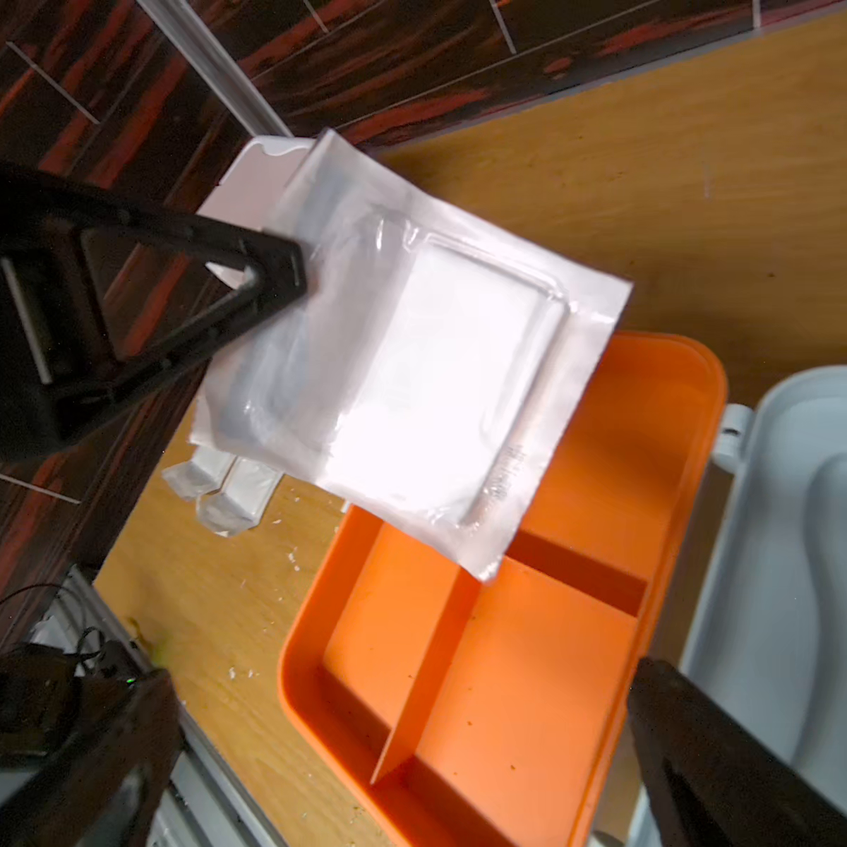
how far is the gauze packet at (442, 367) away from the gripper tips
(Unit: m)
0.083
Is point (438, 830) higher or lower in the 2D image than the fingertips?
lower
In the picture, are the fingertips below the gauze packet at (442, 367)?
yes
